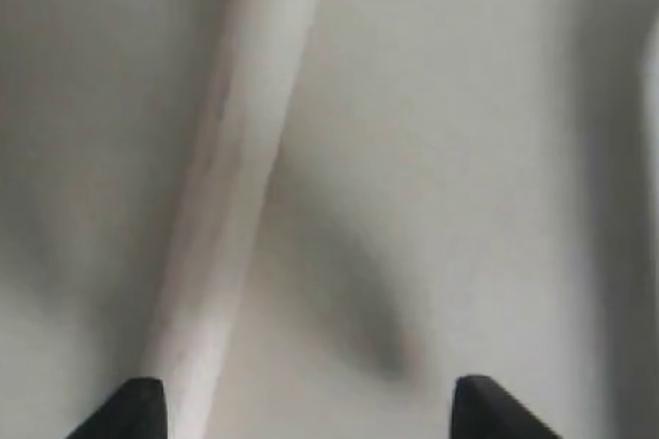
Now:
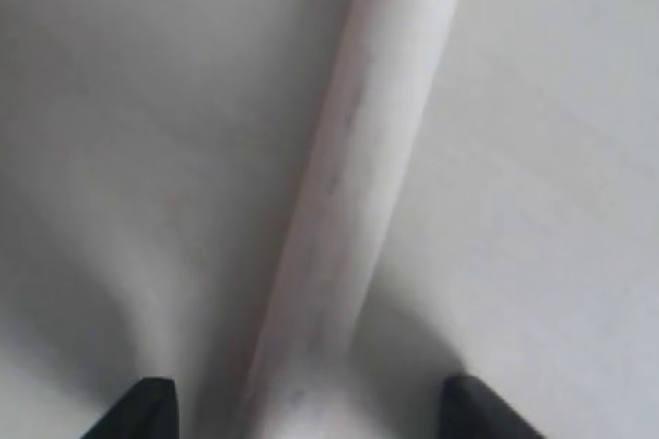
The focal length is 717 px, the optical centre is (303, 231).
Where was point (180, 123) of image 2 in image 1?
[96, 128]
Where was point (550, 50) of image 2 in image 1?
[399, 58]
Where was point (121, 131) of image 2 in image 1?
[48, 136]
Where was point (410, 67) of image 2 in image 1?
[283, 76]
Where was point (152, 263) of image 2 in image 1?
[76, 249]
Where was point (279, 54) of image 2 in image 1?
[175, 68]
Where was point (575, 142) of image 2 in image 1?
[425, 136]
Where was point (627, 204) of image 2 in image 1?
[473, 190]
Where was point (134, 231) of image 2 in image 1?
[61, 221]
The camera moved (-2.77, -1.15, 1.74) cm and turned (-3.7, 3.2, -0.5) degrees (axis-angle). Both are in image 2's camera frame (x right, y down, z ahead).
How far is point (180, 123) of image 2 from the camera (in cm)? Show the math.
Same point in image 1: (96, 128)
Lens distortion: small
With the camera's turn undone = (96, 128) rotated by (3.7, -3.2, 0.5) degrees = (50, 76)
Disparity in x = 50 - 180 = -130 px
Pixels from centre = 50 - 303 = -253 px
Depth = (focal length · move right - pixels from centre · move ahead) / disparity = (717 · (-2.77) - (-253) · 1.74) / (-130) = (-1986.09 - (-440.22)) / (-130) = -1545.87 / (-130) = 11.9 cm
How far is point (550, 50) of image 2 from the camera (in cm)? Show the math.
Same point in image 1: (399, 58)
Lens distortion: small
With the camera's turn undone = (399, 58) rotated by (3.7, -3.2, 0.5) degrees = (362, 10)
Disparity in x = 362 - 550 = -188 px
Pixels from centre = 362 - 303 = 59 px
Depth = (focal length · move right - pixels from centre · move ahead) / disparity = (717 · (-2.77) - 59 · 1.74) / (-188) = (-1986.09 - 102.66) / (-188) = -2088.75 / (-188) = 11.1 cm
